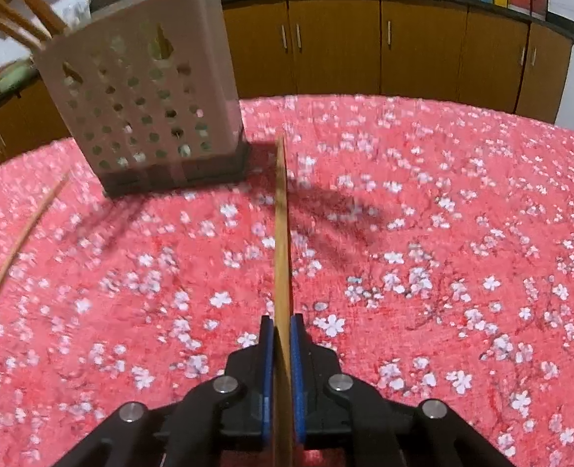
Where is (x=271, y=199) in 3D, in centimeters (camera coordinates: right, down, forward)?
(-1.0, -2.2, 19.7)

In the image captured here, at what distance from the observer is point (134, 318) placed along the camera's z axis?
0.143 meters

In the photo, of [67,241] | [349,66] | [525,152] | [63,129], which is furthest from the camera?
[63,129]

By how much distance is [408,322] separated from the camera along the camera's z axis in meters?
0.129

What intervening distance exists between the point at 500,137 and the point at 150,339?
343 mm

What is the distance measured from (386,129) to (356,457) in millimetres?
258

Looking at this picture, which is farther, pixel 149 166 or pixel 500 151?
pixel 500 151

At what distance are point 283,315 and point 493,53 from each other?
1.579 meters

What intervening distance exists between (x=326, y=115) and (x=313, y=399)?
10.26 inches

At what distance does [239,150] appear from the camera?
0.213 m

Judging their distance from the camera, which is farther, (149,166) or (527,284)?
(149,166)

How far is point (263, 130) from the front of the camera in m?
0.265

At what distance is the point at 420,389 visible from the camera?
0.106 metres

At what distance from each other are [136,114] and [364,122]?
0.640ft

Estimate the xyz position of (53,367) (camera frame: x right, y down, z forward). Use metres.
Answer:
(-0.133, 0.074, 0.122)

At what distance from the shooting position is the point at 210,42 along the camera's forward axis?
0.474 ft

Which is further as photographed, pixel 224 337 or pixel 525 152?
pixel 525 152

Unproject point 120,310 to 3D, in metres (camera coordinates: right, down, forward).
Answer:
(-0.092, 0.042, 0.147)

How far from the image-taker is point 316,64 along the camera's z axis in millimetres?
1149

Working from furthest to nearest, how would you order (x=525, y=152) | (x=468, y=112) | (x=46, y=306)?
(x=468, y=112)
(x=525, y=152)
(x=46, y=306)

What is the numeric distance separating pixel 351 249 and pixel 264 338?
3.18 inches

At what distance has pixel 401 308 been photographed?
0.135 m

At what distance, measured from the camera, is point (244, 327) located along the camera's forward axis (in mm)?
136
